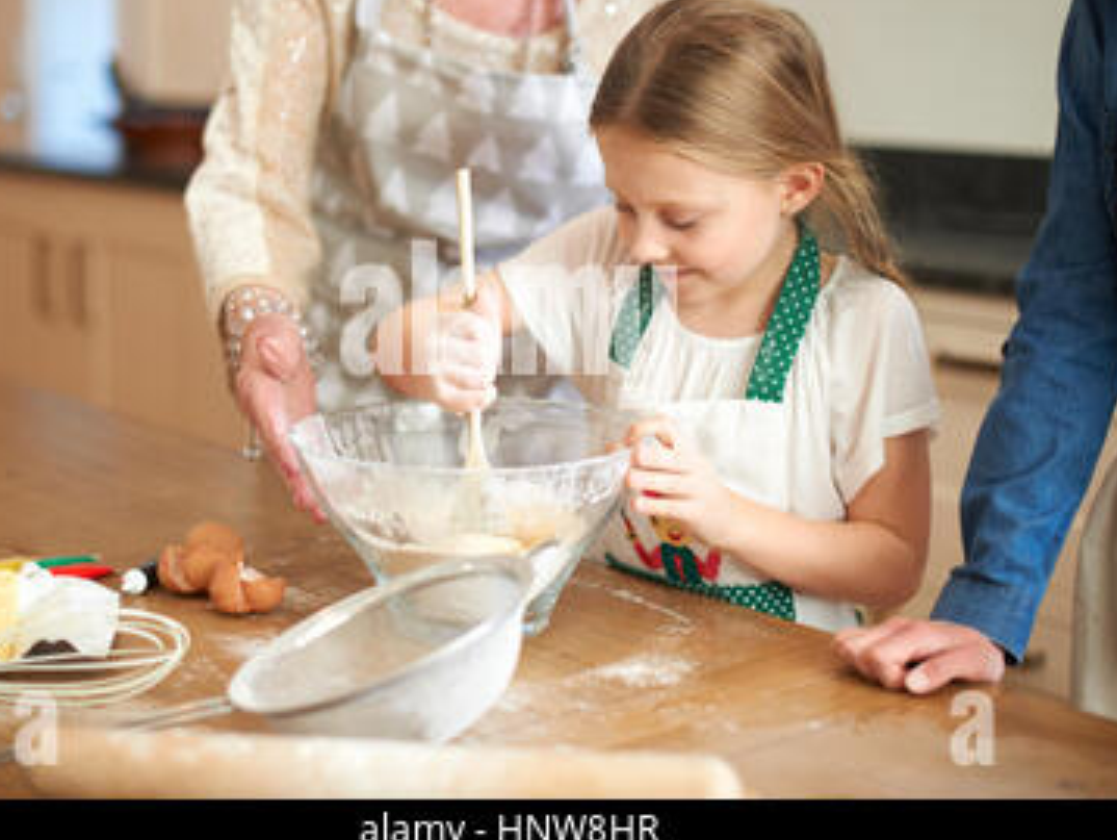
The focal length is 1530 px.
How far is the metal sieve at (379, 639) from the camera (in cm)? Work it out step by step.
Opposite edges: (236, 670), (516, 668)
Real size ≈ 15.9 cm
Size in the image = sqrt((516 - 236)^2 + (670 - 668)^2) = 280 px
Distance = focal length * real size / size in the image = 1530 * 15.9 / 280 = 86.9 cm
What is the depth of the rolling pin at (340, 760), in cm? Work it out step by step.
Opposite edges: (28, 760), (728, 764)
Real size ≈ 33.5 cm
Size in the image = sqrt((728 - 28)^2 + (764 - 760)^2) = 700 px
Distance = focal length * real size / size in the image = 1530 * 33.5 / 700 = 73.2 cm
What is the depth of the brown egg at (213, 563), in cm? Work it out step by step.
Opposite edges: (174, 566), (244, 566)
Real size ≈ 5.0 cm
Size in the image = 244 - 174 = 70 px
Distance = focal length * real size / size in the image = 1530 * 5.0 / 70 = 109.3 cm
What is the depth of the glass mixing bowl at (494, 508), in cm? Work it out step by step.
Opposite edges: (298, 458), (627, 458)
Real size ≈ 21.8 cm
Size in the image = 627 - 298 = 329 px
Distance = focal length * real size / size in the image = 1530 * 21.8 / 329 = 101.4 cm
